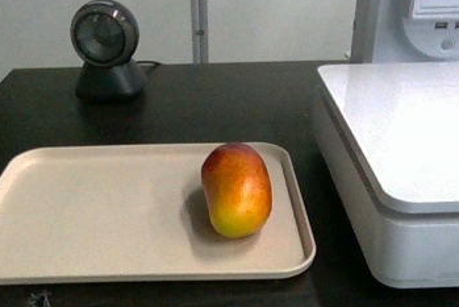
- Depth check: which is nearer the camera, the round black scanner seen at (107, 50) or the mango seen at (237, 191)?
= mango
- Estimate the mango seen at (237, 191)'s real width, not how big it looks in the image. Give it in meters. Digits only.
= 0.057
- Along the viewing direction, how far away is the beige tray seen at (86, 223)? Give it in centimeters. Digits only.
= 48.5
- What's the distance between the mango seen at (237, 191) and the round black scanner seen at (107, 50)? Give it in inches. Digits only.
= 14.7
